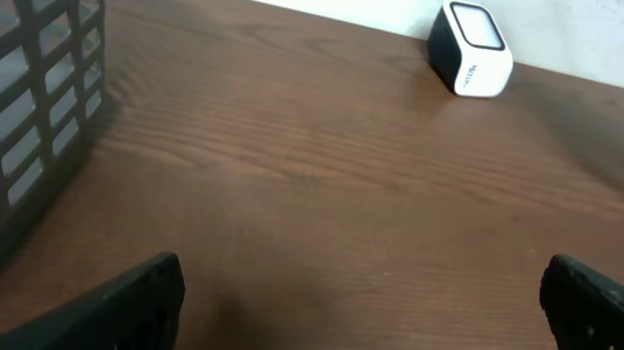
How much do I need to move up or down, in my own frame, to center the gripper on the basket at (45, 93)? -> up 12 millimetres
what's the forward distance to the basket at (45, 93) from the fingertips along the tool axis -> 106 millimetres
Measure the sideways offset of the basket at (45, 93) from the jaws. -> left 155 millimetres
